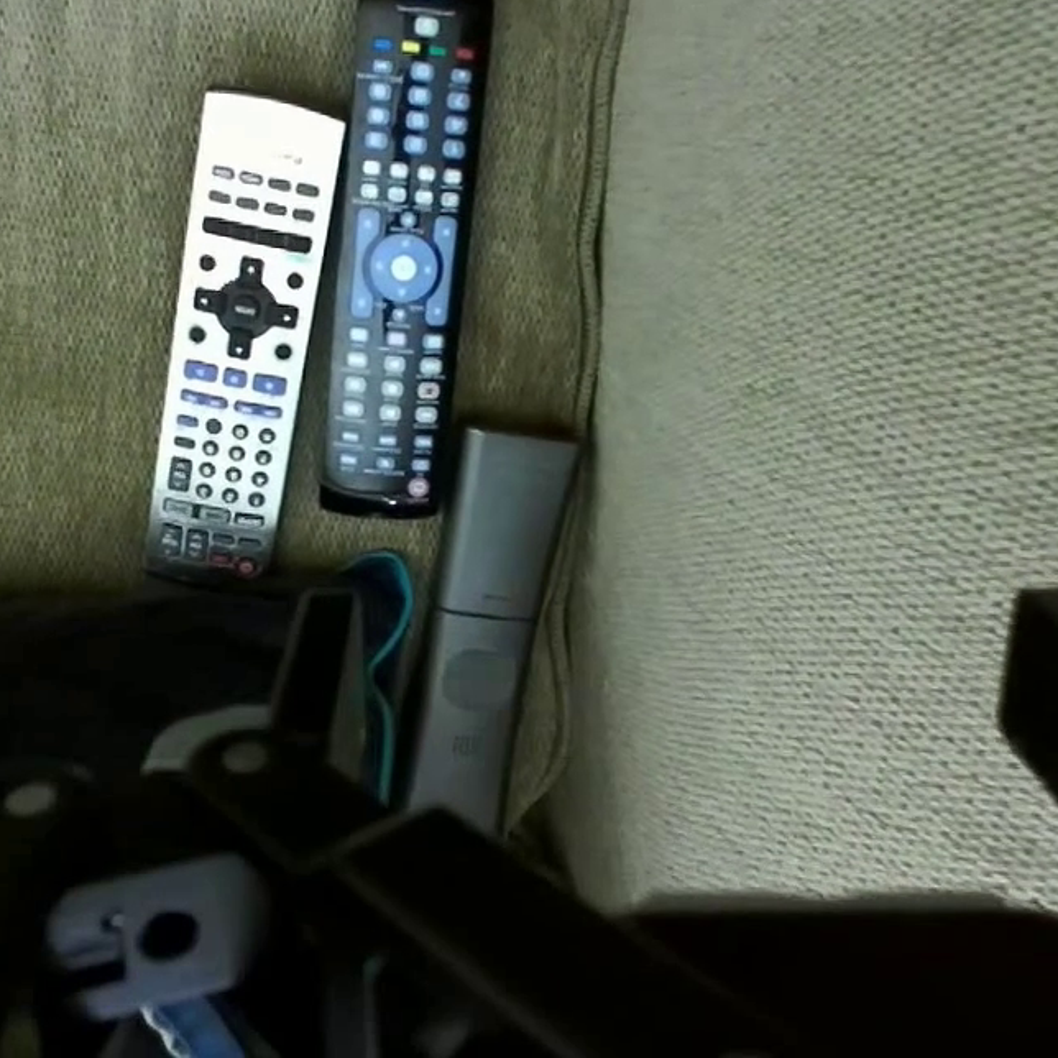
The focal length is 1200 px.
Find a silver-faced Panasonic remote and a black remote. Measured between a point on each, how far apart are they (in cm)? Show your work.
Silver-faced Panasonic remote: at (268, 140), depth ≈ 43.5 cm
Black remote: at (423, 33), depth ≈ 42.9 cm
Offset across the image ≈ 6.7 cm
Depth offset = 43.5 - 42.9 = 0.6 cm
Distance = √(offset across the image² + depth offset²) = √(6.7² + 0.6²) = 6.7 cm
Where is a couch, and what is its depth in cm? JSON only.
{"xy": [991, 255], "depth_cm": 26.3}
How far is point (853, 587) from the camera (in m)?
0.291
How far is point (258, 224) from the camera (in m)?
0.445
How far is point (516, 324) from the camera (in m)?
0.483
